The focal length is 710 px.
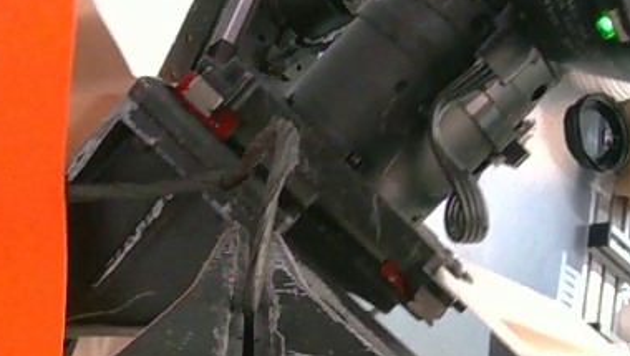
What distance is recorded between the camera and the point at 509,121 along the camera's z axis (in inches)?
8.01

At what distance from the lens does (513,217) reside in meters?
0.760

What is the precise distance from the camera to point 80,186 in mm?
176

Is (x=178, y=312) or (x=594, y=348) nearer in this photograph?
(x=178, y=312)

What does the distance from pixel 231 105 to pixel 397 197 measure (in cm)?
5.3

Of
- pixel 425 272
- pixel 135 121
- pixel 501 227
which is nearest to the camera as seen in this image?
pixel 135 121

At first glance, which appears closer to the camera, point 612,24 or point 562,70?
point 612,24

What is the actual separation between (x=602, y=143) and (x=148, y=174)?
806mm

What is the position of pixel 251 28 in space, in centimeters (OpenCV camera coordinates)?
(-5.2, -11.9, 56.1)

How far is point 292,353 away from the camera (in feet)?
0.270

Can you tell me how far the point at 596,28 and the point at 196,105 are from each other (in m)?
0.093

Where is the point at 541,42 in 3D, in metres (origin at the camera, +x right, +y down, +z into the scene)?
(0.056, -0.034, 0.182)

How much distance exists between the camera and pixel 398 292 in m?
0.190

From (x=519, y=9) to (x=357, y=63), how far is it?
0.045 metres

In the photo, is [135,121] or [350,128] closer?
[135,121]

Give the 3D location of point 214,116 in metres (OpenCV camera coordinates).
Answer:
(-0.026, -0.016, 0.182)

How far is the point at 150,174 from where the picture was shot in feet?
0.575

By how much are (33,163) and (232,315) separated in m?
0.099

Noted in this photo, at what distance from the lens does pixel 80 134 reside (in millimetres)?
178

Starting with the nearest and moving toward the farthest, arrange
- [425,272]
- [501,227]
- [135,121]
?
[135,121] → [425,272] → [501,227]

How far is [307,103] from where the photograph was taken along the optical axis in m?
0.204

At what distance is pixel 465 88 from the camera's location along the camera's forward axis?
7.65 inches

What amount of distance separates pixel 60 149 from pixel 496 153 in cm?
12.1
